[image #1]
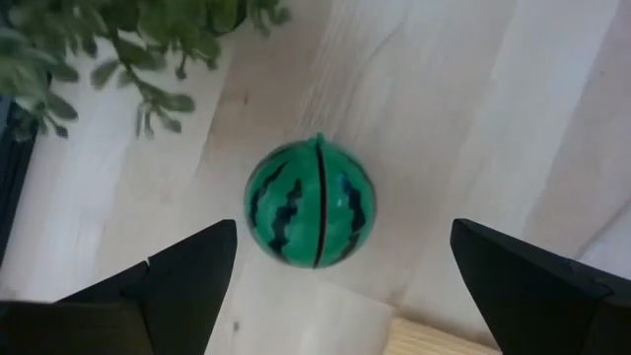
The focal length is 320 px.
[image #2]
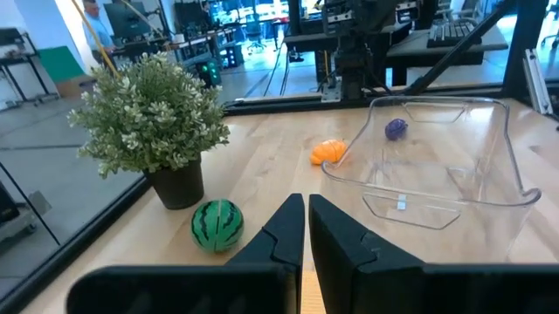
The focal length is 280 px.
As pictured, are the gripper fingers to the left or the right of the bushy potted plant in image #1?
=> Right.
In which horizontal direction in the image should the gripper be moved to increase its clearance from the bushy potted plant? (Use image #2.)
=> Right.
